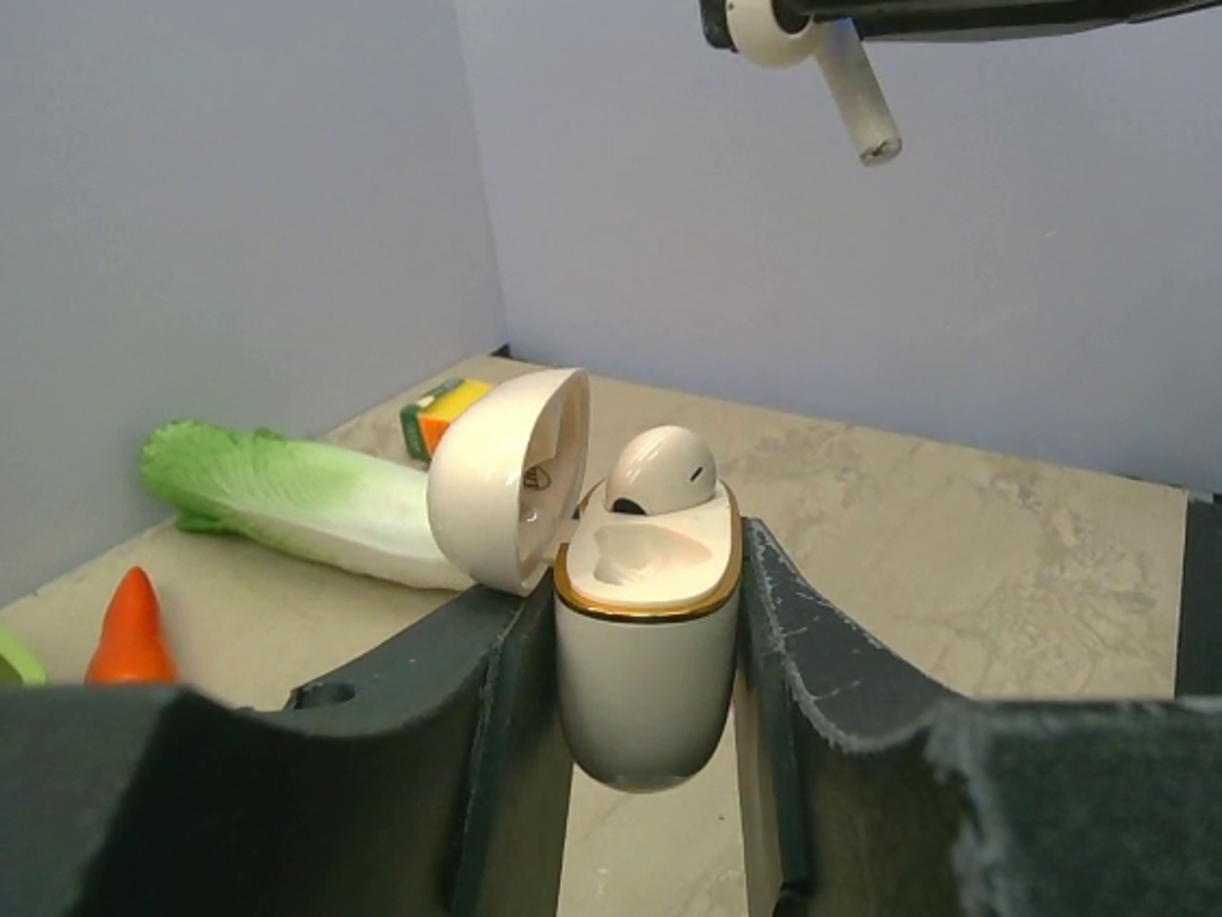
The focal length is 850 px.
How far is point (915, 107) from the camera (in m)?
0.653
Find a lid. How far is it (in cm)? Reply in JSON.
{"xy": [507, 468], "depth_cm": 9.9}
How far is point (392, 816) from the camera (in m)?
0.050
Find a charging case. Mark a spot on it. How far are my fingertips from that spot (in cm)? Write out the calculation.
Where the fingertips would meet: at (659, 544), depth ~ 14.8 cm
Charging case: at (645, 587), depth ~ 10.6 cm
Forward = object depth - fingertip depth = 10.6 - 14.8 = -4.2 cm
Right of the fingertips ~ 0.1 cm
Down from the fingertips ~ -0.2 cm
Distance = sqrt(forward**2 + right**2 + down**2) = sqrt((-4.2)**2 + 0.1**2 + (-0.2)**2) = 4.2 cm
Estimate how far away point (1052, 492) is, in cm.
63.1
